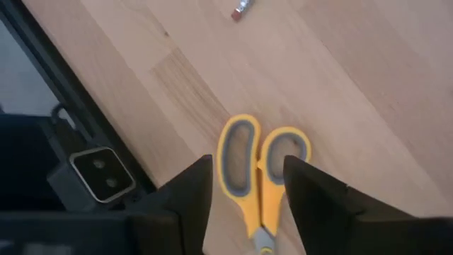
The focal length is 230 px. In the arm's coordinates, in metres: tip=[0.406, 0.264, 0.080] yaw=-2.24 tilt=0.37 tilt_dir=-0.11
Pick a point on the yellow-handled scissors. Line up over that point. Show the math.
Yellow-handled scissors: at (261, 159)
Spot straight below the gripper: (258, 145)
Error right in the picture ≈ 0.002 m
Error up in the picture ≈ -0.011 m
Picture right, in the arm's axes = (cos(yaw), sin(yaw)) = (cos(-2.24), sin(-2.24)) = (-0.620, -0.784)
Picture up, in the arm's axes = (-sin(yaw), cos(yaw)) = (0.784, -0.620)
Move = error right × picture right + error up × picture up = 0.002 × (-0.620, -0.784) + (-0.011) × (0.784, -0.620) = (-0.010, 0.005) m
Target = tip + move = (0.406, 0.264) + (-0.010, 0.005) = (0.396, 0.269) m
Length of the move = √((-0.010)² + 0.005²) = 0.011 m
Lined up before moving (within 0.02 m)? 0.011 < 0.02, so yes
